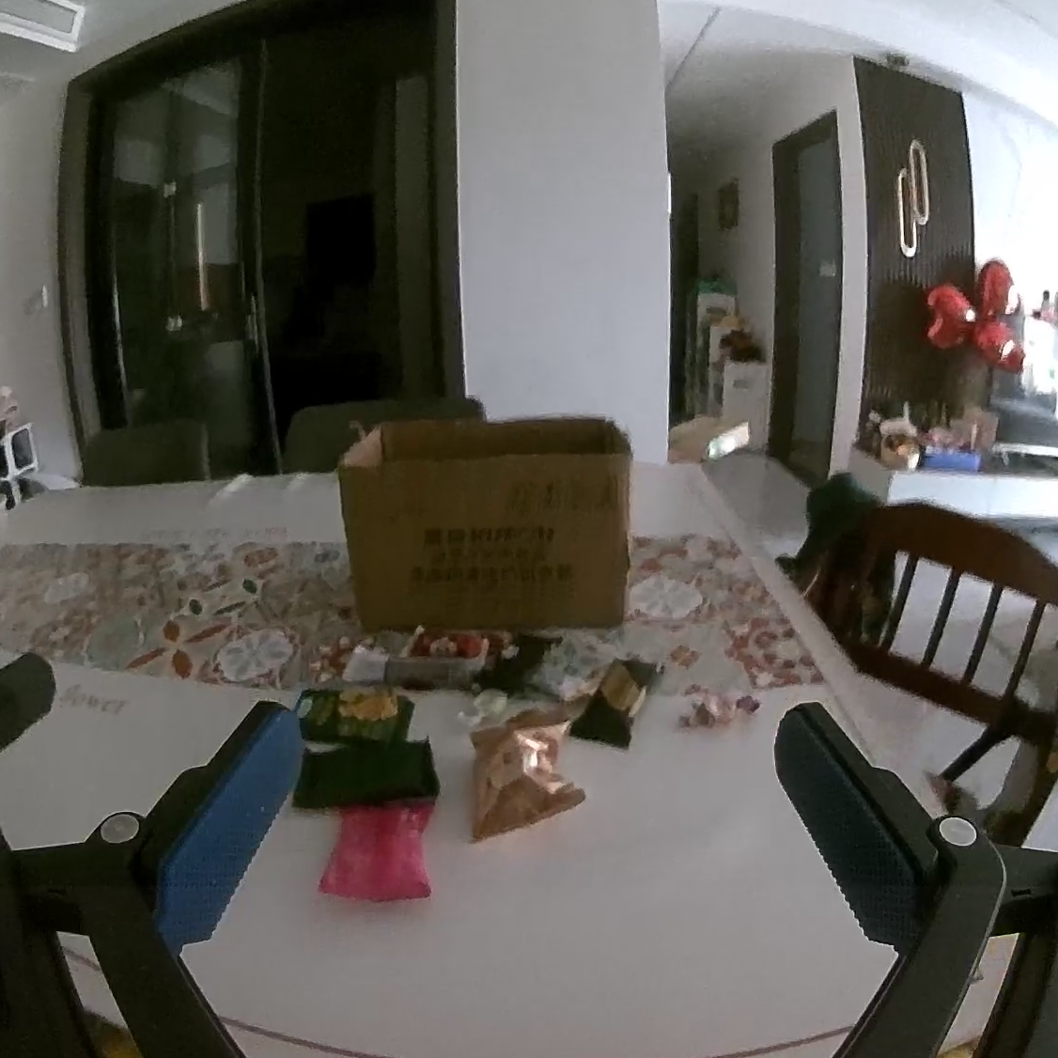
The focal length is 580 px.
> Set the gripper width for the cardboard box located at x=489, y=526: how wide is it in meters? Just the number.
0.227
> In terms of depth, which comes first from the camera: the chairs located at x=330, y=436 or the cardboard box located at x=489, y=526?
cardboard box
